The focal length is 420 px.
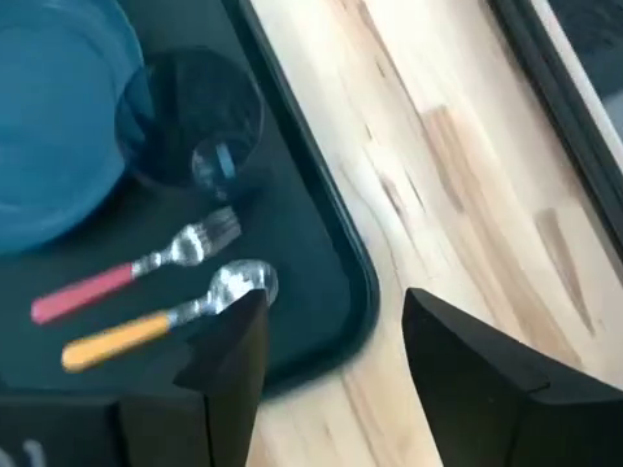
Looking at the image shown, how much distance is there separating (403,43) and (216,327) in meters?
0.358

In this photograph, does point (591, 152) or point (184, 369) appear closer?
point (184, 369)

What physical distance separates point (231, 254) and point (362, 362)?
0.141 m

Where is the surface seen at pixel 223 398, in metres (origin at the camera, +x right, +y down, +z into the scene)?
(-0.014, 0.026, 0.065)

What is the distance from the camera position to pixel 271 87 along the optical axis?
0.354 metres

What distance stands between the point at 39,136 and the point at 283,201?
0.231m

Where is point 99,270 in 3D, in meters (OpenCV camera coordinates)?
(-0.184, 0.032, 0.354)

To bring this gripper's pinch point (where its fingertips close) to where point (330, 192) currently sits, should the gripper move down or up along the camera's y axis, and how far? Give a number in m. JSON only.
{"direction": "up", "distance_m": 0.052}

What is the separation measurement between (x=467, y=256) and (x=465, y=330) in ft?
0.944

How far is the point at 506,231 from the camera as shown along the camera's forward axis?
35.1cm

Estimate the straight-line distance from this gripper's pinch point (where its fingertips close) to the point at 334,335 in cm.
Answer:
24.3

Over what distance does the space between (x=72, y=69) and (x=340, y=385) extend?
1.208 ft

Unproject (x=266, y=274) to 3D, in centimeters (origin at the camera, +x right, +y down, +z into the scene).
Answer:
(-3.7, 3.4, 34.4)

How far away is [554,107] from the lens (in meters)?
0.350

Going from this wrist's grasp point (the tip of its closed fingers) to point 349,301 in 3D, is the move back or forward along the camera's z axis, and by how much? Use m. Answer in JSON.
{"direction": "forward", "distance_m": 0.237}

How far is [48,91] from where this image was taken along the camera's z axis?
37.1 cm

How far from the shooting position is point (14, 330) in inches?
13.75

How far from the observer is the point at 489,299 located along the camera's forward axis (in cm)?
34.6

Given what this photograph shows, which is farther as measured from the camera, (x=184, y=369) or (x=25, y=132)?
(x=25, y=132)

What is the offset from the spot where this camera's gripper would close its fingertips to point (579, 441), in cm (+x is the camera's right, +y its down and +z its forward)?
(2.4, 0.5, -6.1)

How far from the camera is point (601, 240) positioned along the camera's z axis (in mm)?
348

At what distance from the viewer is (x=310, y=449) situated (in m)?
0.338

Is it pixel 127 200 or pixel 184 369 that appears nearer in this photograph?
pixel 184 369

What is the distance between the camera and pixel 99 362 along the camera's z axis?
0.345 meters

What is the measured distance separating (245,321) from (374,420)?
29.6 cm
